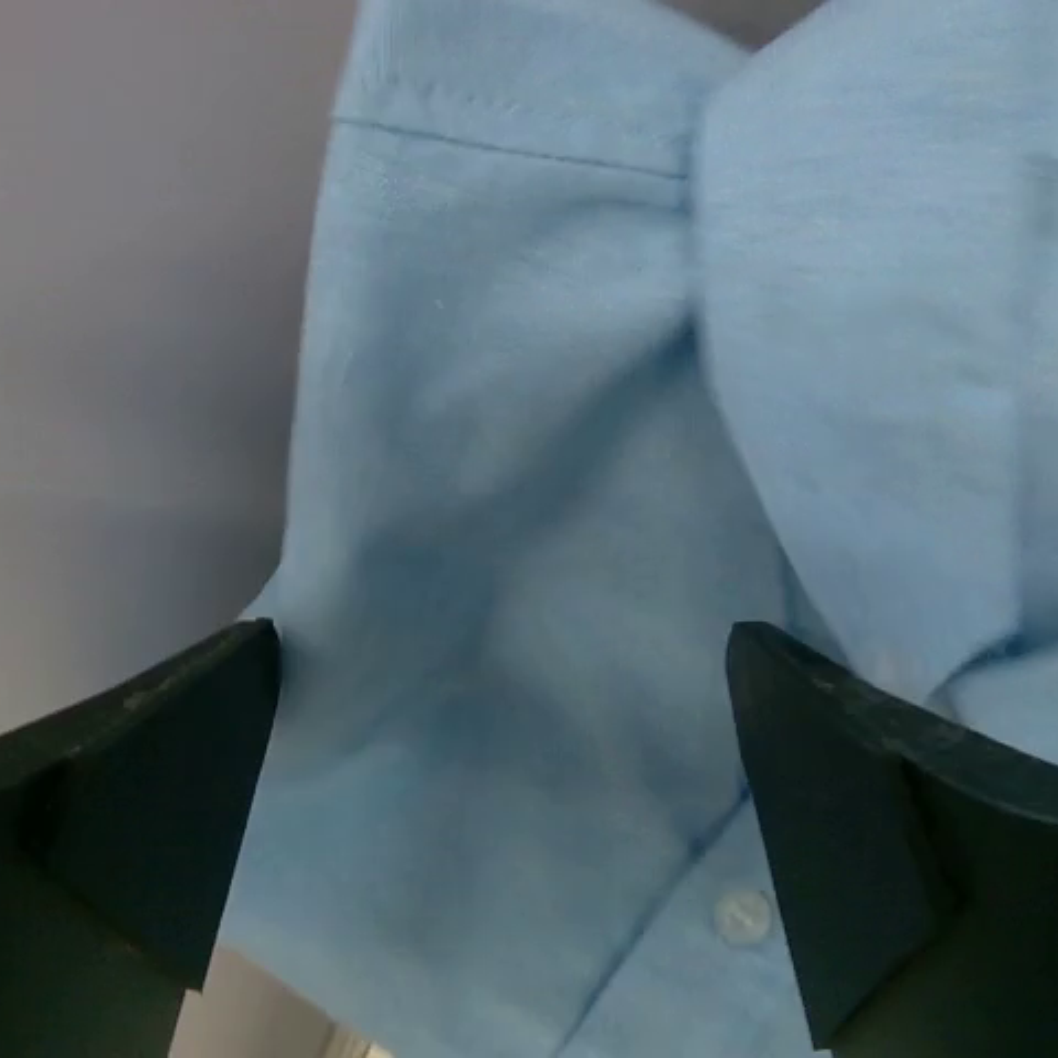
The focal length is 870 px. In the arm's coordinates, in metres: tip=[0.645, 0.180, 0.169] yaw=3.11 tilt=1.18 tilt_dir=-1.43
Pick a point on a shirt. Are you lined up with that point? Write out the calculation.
Shirt: at (816, 336)
Spot straight below the gripper: (526, 642)
Offset right in the picture ≈ 0.055 m
Offset up in the picture ≈ 0.049 m
Picture right, in the arm's axes = (cos(yaw), sin(yaw)) = (cos(3.11), sin(3.11)) = (-1.000, 0.032)
Picture up, in the arm's axes = (-sin(yaw), cos(yaw)) = (-0.032, -1.000)
Move = offset right * picture right + offset up * picture up = 0.055 * (-1.000, 0.032) + 0.049 * (-0.032, -1.000) = (-0.057, -0.047) m
Goal = tip + move = (0.645, 0.180) + (-0.057, -0.047) = (0.588, 0.133) m
Distance to move = sqrt((-0.057)^2 + (-0.047)^2) = 0.074 m
Lined up (within 0.02 m)? 0.074 >= 0.02, so no
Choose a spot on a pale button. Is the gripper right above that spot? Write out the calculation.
Pale button: at (741, 913)
Spot straight below the gripper: (526, 642)
Offset right in the picture ≈ 0.033 m
Offset up in the picture ≈ -0.048 m
Picture right, in the arm's axes = (cos(yaw), sin(yaw)) = (cos(3.11), sin(3.11)) = (-1.000, 0.032)
Picture up, in the arm's axes = (-sin(yaw), cos(yaw)) = (-0.032, -1.000)
Move = offset right * picture right + offset up * picture up = 0.033 * (-1.000, 0.032) + (-0.048) * (-0.032, -1.000) = (-0.031, 0.049) m
Goal = tip + move = (0.645, 0.180) + (-0.031, 0.049) = (0.614, 0.229) m
Distance to move = sqrt((-0.031)^2 + 0.049^2) = 0.058 m
Lined up (within 0.02 m)? 0.058 >= 0.02, so no
